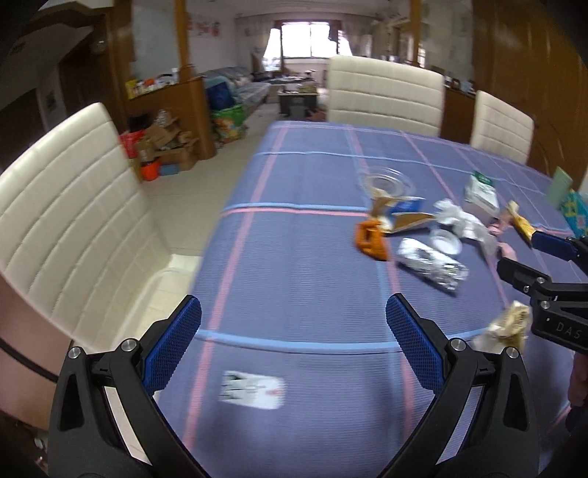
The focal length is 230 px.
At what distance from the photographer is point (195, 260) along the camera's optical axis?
0.62 metres

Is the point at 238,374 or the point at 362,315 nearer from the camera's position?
the point at 238,374

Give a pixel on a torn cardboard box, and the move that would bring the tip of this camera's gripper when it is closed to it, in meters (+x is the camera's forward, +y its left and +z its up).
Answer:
(400,214), offset (0.101, -0.119, 0.059)

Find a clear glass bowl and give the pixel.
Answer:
(390, 179)

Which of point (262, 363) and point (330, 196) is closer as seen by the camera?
point (262, 363)

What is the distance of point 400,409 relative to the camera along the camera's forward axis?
0.12m

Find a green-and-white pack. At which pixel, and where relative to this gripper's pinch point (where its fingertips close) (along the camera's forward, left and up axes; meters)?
[481, 193], offset (0.110, -0.273, 0.096)

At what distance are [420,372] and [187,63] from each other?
94.52 inches

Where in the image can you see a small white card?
(253, 389)

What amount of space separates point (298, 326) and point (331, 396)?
0.207 feet

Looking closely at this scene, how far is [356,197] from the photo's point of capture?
29.3 centimetres

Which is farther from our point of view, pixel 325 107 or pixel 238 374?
pixel 325 107

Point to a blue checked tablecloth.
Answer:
(294, 264)

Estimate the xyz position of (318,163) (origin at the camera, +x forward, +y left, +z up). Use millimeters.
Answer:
(363, -42, 121)

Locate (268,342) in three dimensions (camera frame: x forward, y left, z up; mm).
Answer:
(163, 19, -83)

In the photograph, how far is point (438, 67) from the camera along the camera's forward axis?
1456mm

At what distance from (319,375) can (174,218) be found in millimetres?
1620

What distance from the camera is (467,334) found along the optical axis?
0.487 ft

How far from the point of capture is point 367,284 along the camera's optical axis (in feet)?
0.65

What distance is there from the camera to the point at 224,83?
6.881 ft

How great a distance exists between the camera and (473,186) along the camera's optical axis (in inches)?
9.97

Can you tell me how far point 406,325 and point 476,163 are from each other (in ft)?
1.85
